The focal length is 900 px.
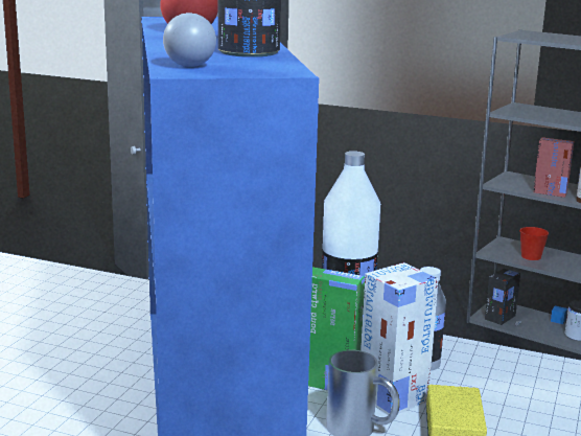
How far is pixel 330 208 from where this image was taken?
4.542 feet

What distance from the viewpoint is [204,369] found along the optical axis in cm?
102.0

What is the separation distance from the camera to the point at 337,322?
4.199 feet

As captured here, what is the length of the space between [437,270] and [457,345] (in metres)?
0.174

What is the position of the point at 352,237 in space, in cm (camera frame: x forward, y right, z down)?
(138.2, 9.5, 3.0)

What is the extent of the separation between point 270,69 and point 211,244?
0.198 metres

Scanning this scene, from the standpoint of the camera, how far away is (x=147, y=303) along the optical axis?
1.588 metres

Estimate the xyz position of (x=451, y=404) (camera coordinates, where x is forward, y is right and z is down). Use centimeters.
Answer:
(121.9, 21.8, 25.1)

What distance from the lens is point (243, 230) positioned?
0.972 m

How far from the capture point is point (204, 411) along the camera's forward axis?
103.7cm

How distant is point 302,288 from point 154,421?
360 mm

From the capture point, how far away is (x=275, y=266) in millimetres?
993

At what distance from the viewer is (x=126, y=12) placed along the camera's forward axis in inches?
113.39

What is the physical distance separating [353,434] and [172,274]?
380mm

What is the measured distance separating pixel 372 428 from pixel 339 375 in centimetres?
9.8

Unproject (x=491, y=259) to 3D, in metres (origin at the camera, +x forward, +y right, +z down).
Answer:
(2.856, 0.635, 0.132)

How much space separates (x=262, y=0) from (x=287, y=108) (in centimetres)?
16.3

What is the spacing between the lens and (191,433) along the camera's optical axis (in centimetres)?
104.4
